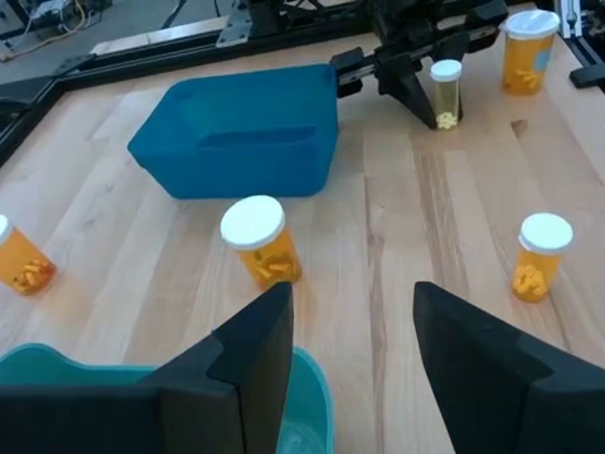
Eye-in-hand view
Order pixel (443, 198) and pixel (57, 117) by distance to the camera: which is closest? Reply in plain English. It looks like pixel (443, 198) is nearer.
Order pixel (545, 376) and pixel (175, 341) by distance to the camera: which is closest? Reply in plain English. It looks like pixel (545, 376) is nearer.
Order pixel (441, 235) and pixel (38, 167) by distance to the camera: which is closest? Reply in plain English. It looks like pixel (441, 235) is nearer.
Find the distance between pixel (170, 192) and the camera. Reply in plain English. Its depth is about 409 millimetres.
